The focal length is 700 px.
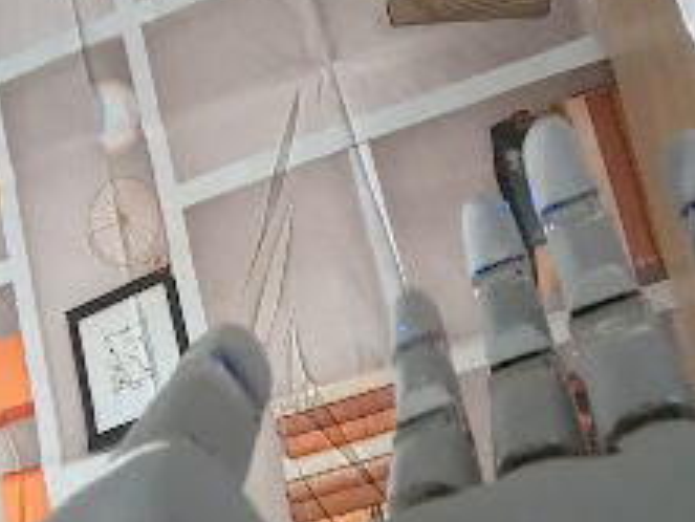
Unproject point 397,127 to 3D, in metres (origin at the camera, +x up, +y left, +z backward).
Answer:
(0.090, -0.039, -0.521)

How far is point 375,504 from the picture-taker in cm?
48.9

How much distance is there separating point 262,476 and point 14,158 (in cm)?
32.4

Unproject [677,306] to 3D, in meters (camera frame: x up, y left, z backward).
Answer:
(-0.029, -0.221, -0.454)

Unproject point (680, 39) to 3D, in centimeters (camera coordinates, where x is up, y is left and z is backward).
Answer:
(9.8, -16.2, -33.4)

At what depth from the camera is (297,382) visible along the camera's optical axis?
51.3cm

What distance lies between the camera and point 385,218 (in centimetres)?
51.4

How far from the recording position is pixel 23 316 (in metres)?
0.579

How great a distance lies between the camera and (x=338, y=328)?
512 mm

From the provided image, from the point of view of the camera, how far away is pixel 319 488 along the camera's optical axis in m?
0.499

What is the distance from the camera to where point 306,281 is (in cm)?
52.2

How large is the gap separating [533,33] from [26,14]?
0.426 m

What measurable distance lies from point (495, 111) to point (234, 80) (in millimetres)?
206

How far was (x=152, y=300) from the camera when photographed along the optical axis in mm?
551

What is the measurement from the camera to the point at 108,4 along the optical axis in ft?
1.968
